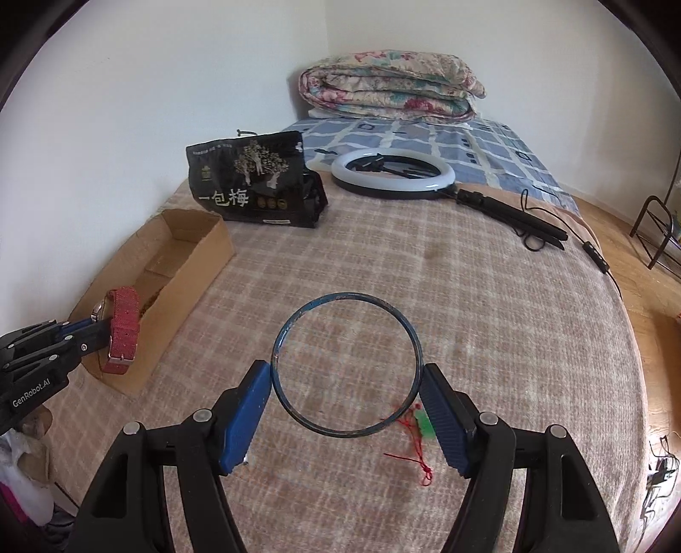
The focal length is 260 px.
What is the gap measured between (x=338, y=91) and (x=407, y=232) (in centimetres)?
87.8

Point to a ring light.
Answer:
(394, 175)

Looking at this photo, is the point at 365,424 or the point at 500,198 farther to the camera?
the point at 500,198

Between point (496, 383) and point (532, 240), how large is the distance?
0.902 ft

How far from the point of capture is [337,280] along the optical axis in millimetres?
307

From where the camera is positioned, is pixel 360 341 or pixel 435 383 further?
pixel 360 341

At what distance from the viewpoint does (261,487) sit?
16.9 centimetres

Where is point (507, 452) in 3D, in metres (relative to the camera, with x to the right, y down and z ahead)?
(0.047, 0.045, 0.053)

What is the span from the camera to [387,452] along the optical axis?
184 mm

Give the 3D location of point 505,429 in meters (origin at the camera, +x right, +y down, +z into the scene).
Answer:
(0.052, 0.043, 0.064)

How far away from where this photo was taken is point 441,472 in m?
0.168

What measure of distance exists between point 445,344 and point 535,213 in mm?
365

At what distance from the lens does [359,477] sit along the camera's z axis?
173mm

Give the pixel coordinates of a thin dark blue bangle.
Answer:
[301, 314]

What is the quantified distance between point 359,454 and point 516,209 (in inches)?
16.81

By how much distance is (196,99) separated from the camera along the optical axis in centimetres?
47.4

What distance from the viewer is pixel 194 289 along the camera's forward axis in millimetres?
287

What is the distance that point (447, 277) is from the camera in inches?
11.84

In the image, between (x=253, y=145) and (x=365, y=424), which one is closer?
(x=365, y=424)
